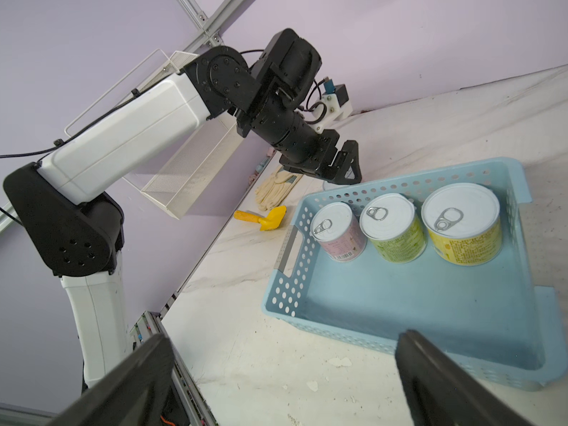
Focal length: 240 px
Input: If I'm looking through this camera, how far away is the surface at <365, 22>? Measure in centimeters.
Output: 48.8 cm
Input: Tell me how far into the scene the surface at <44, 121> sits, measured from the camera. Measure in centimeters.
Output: 54.5 cm
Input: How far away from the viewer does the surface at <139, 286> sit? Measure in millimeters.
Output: 698 mm
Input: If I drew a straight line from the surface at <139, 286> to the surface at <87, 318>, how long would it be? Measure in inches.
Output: 16.0 in
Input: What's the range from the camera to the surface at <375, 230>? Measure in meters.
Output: 0.338 m
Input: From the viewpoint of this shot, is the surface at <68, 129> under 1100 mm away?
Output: yes
